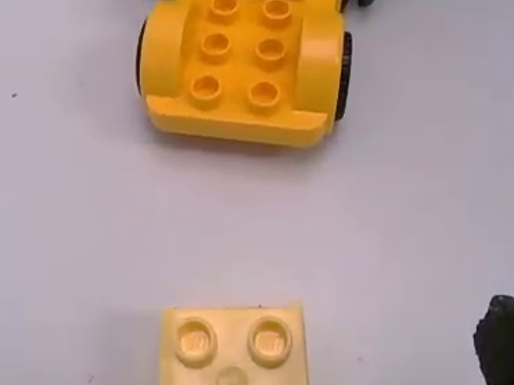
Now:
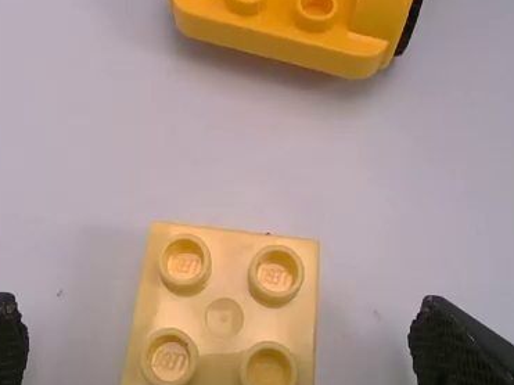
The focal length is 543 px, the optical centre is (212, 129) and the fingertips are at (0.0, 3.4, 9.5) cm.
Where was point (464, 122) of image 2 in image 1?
[408, 168]
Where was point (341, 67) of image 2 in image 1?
[292, 139]
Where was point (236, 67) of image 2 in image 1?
[207, 149]
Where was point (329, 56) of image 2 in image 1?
[280, 132]
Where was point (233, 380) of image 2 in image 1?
out of view
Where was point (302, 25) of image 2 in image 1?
[255, 111]
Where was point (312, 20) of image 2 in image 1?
[262, 106]
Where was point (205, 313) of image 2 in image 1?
[216, 381]
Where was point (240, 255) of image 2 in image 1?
[239, 328]
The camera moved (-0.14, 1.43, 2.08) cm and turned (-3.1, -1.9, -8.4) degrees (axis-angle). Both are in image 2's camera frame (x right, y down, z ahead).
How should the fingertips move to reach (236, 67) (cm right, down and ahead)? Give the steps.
Same point in image 1: (207, 149)
Lens distortion: small
With the camera's turn undone = (207, 149) rotated by (3.1, 1.9, 8.4) degrees = (224, 120)
Disparity in y = 120 − 67 = 53 px
Pixels from centre = 120 − 129 = -9 px
Depth = (focal length × move down − pixels from centre × move ahead) / disparity = (543 × 1.43 − (-9) × 2.08) / 53 = (776.49 − (-18.72)) / 53 = 795.21 / 53 = 15.0 cm
Right of the camera = (x − centre x) × depth / focal length = (236 − 212) × 15.0 / 543 = 0.7 cm
Down from the camera = (y − centre y) × depth / focal length = (67 − 129) × 15.0 / 543 = -1.7 cm
Offset = (right, down, depth) − fingertips = (0.7, -1.7, 15.0) − (0.0, 3.4, 9.5) = (0.7, -5.1, 5.5) cm
Is that point where the fingertips would close? no
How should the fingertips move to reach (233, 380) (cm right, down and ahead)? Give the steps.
Same point in image 1: out of view, so can't triangulate
Depth ≈ 8.7 cm
Right of the camera = (x − centre x) × depth / focal length = (233 − 212) × 8.7 / 543 = 0.3 cm
Down from the camera = (y − centre y) × depth / focal length = (380 − 129) × 8.7 / 543 = 4.0 cm
Offset = (right, down, depth) − fingertips = (0.3, 4.0, 8.7) − (0.0, 3.4, 9.5) = (0.3, 0.6, -0.8) cm
Is that point where the fingertips would close? yes
